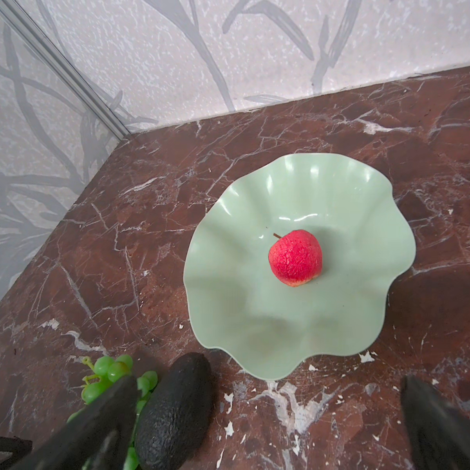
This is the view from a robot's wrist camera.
If the fruit bowl at (273, 324) were slid to the dark avocado, which way would it move in the image, down or up? down
Someone wants to drag the dark avocado to the fruit bowl at (273, 324). Do they drag it right or left in the picture? right
Assuming the dark avocado stays put, should the red apple be carried down or up in the picture to reach it? down
In this photo, is the red apple on the left or the right side of the gripper? right
